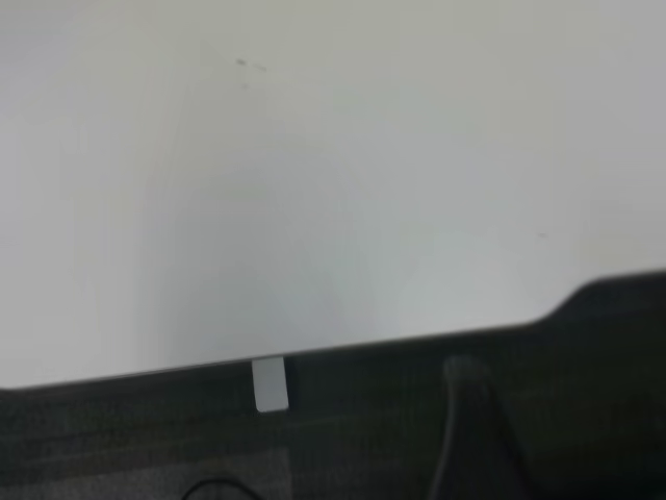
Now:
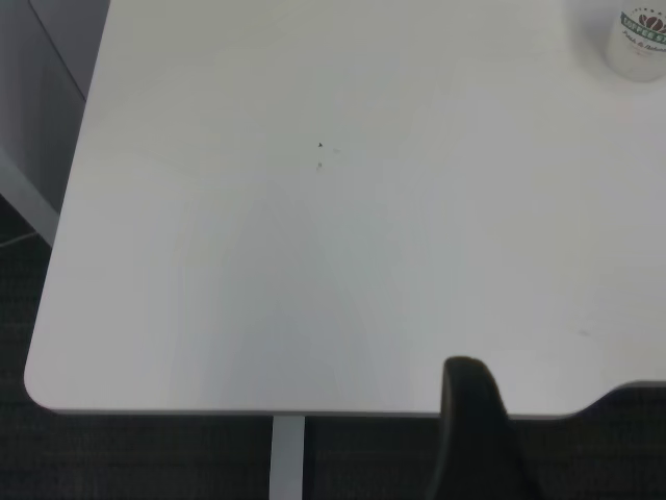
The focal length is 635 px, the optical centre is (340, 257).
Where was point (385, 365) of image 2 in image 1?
[347, 297]
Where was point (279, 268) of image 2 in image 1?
[223, 210]
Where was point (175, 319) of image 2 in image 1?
[121, 279]
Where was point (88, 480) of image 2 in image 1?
[75, 418]
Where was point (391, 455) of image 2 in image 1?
[368, 351]
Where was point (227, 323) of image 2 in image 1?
[177, 276]
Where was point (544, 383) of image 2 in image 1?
[508, 293]
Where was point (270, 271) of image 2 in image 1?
[214, 215]
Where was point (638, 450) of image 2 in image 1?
[601, 312]
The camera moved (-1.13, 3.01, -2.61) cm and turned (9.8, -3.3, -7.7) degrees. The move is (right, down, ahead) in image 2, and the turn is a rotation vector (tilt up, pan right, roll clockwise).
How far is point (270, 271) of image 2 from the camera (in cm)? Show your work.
In image 1: (214, 215)
Lens distortion: small
Corrected for the turn = (214, 215) rotated by (-9.8, 3.3, 7.7) degrees = (251, 310)
Parallax in y = 310 − 271 = 39 px
Pixels from centre = 310 − 257 = 53 px
Depth = (focal length × move down − pixels from centre × move ahead) / parallax = (635 × 3.01 − 53 × (-2.61)) / 39 = (1911.35 − (-138.33)) / 39 = 2049.68 / 39 = 52.6 cm
